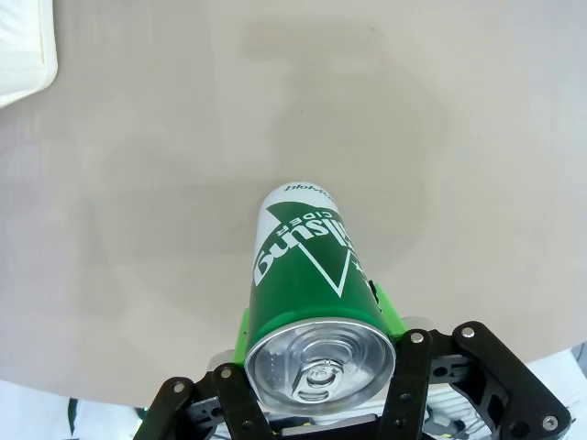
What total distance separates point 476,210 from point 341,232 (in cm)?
13.3

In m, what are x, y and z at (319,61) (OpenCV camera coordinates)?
(0.012, -0.100, 0.175)

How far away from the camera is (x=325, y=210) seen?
0.553 feet

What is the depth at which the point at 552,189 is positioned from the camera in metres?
0.216

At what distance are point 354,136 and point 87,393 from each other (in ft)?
1.306

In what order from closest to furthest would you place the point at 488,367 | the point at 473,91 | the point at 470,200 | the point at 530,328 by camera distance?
the point at 488,367
the point at 473,91
the point at 470,200
the point at 530,328

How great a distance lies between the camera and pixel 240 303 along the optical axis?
0.250 meters

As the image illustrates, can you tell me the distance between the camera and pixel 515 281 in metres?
0.256

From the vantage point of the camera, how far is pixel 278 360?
0.339 feet

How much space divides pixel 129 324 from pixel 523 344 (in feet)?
1.330

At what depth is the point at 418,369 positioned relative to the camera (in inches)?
3.50

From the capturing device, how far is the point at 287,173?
20.5 cm

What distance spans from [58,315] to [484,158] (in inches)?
15.31

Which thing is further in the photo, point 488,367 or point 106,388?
point 106,388

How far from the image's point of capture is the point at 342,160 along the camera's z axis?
203 mm

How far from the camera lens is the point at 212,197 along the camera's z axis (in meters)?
0.210

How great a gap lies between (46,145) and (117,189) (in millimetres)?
69

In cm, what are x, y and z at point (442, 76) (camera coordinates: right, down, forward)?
(9.0, -9.9, 17.9)

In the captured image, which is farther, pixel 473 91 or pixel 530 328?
pixel 530 328

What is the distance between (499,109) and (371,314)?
180mm

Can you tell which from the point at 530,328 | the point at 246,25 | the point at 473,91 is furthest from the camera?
the point at 530,328

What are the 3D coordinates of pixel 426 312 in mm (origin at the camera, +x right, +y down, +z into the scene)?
(108, 66, 263)

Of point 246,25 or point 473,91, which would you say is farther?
point 473,91
